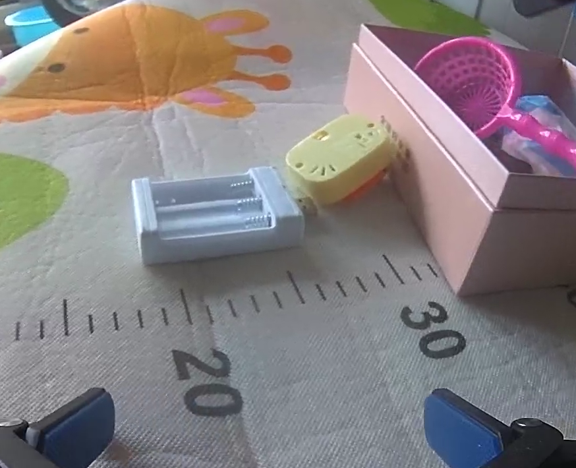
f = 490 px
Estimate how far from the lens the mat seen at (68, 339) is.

approx. 17.8 cm

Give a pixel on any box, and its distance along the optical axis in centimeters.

(562, 227), 20.8 cm

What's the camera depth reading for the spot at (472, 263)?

approx. 21.2 cm

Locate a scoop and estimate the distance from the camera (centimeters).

(476, 82), 28.6 cm

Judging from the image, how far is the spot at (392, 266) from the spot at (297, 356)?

approx. 7.3 cm

